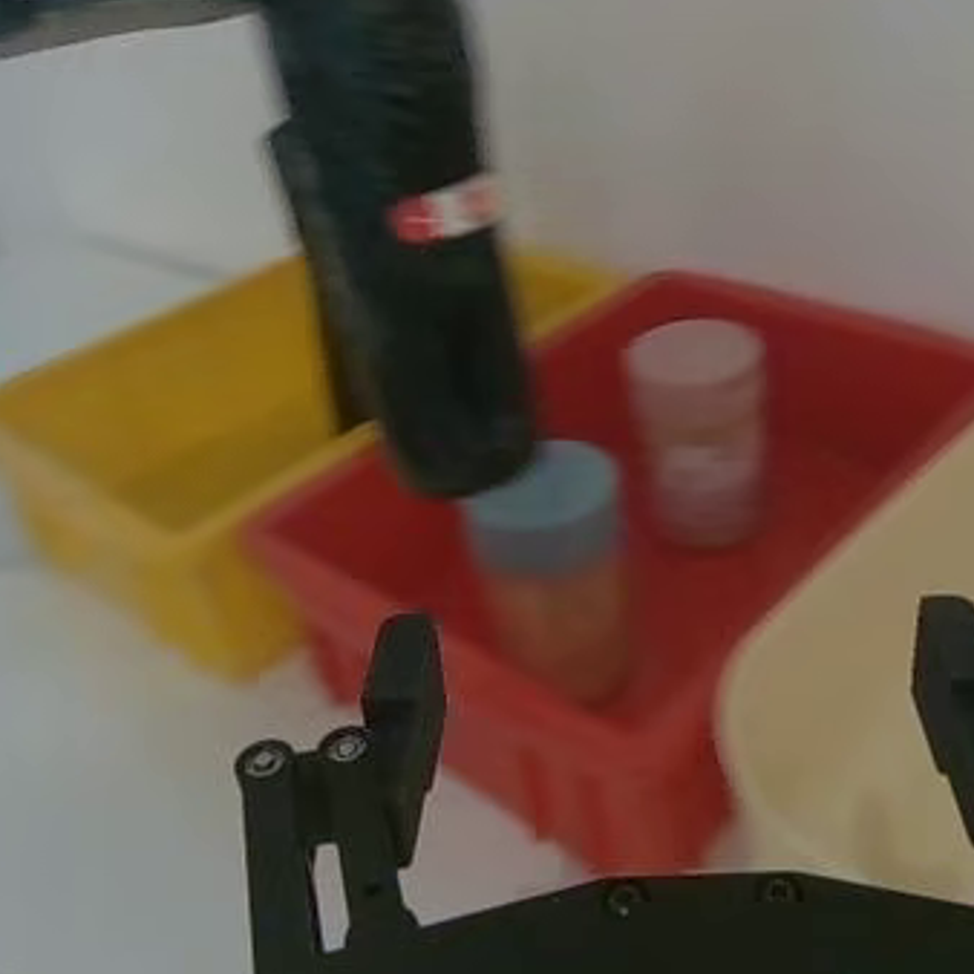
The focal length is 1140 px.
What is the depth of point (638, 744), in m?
0.282
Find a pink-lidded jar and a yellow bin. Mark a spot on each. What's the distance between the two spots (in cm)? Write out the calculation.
Pink-lidded jar: at (695, 373), depth ≈ 41.8 cm
Yellow bin: at (131, 450), depth ≈ 52.6 cm
Difference across the image ≈ 25.9 cm
Depth difference = 52.6 − 41.8 = 10.8 cm
Straight-line distance = √(difference across the image² + depth difference²) = √(25.9² + 10.8²) = 28.1 cm
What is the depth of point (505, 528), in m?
0.346
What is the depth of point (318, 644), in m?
0.380
